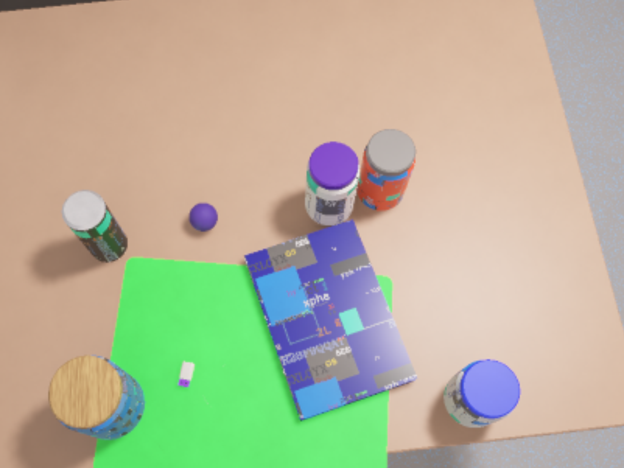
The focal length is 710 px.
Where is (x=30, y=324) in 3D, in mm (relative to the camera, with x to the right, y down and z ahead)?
(-378, 121, 940)

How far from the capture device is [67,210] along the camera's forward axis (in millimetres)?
854

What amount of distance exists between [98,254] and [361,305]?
0.354 m

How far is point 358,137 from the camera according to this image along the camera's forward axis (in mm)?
1048

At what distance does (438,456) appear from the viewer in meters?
1.546

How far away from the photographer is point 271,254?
96.3 centimetres

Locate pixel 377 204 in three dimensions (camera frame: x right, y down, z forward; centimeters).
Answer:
(8.9, -4.0, 98.4)

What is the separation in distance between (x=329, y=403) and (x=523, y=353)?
0.870 feet

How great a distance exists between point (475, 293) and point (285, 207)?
0.285 m

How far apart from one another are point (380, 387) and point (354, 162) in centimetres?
28.6

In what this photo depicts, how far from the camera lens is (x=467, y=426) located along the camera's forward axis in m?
0.902

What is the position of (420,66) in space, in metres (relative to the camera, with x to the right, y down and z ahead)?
(0.163, -0.253, 1.093)

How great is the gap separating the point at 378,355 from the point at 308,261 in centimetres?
15.4

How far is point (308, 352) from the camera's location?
36.12 inches

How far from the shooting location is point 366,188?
960 mm

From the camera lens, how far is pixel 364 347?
0.921m

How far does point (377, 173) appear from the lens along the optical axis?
0.909 m
